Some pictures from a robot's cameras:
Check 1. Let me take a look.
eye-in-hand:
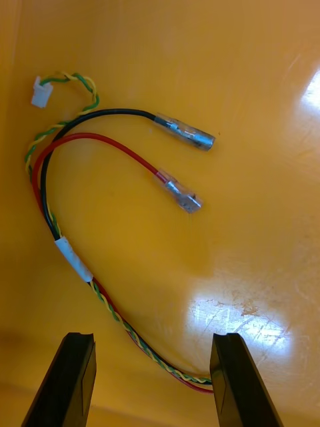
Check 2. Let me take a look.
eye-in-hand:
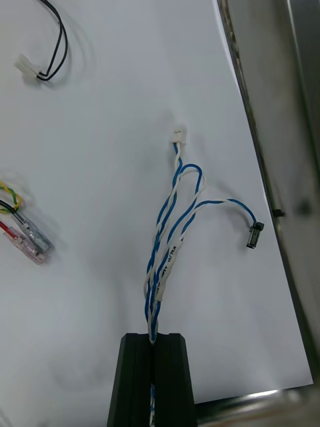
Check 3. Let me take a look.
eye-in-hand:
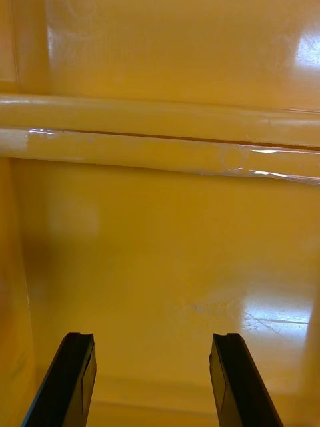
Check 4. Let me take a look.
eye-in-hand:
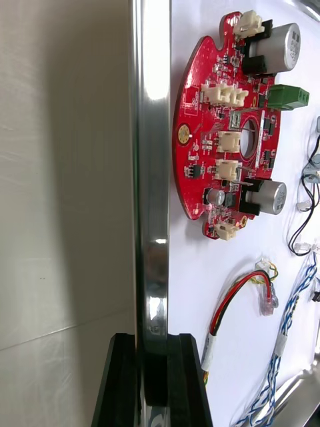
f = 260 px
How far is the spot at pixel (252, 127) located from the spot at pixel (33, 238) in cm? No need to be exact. approximately 13 cm
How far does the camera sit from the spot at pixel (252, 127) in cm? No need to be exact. approximately 16 cm
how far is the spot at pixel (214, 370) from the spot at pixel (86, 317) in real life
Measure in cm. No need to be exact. approximately 14 cm
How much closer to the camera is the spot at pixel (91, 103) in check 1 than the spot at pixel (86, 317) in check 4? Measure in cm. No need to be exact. 4 cm
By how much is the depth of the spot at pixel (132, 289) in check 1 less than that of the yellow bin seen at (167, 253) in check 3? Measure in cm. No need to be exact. 10 cm
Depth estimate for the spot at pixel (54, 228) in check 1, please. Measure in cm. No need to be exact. approximately 11 cm
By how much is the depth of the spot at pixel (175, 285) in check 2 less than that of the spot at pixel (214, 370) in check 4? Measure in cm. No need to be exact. 9 cm
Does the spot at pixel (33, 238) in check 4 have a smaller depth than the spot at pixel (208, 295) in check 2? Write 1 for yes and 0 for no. 1
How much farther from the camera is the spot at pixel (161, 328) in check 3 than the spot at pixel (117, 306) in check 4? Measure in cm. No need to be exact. 10 cm
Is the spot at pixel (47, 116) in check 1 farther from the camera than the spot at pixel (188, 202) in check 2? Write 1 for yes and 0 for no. 0
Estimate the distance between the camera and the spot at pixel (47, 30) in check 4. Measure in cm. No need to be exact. approximately 10 cm
